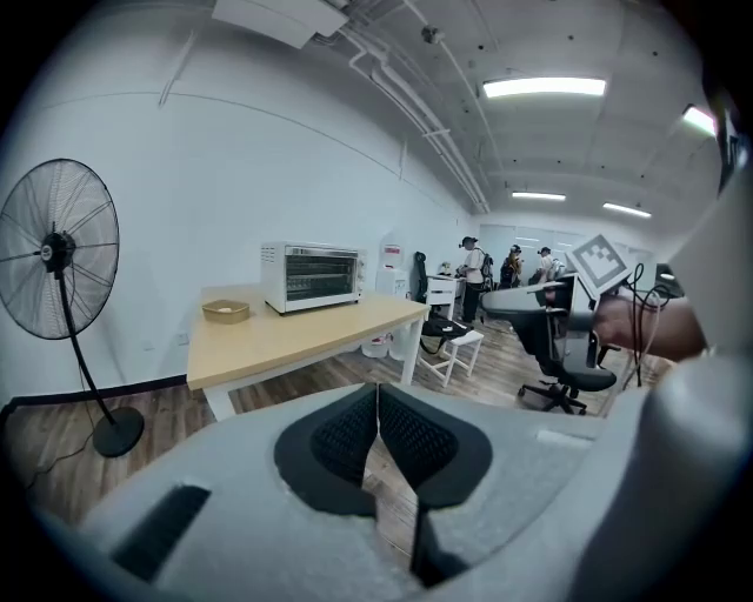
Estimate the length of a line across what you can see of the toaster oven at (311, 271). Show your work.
Actual span ≈ 24.8 cm
Endpoints: (311, 243), (311, 308)
Span in the image = 308 − 243 = 65 px
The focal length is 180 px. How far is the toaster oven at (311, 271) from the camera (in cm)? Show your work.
Distance from the camera = focal length × actual span ÷ span in the image = 180 × 24.8 ÷ 65 = 68.7 cm
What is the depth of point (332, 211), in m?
1.617
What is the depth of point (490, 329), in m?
2.828
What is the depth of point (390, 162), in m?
2.034
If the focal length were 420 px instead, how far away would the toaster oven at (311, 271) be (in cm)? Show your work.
Distance from the camera = focal length × actual span ÷ span in the image = 420 × 24.8 ÷ 65 = 160.2 cm
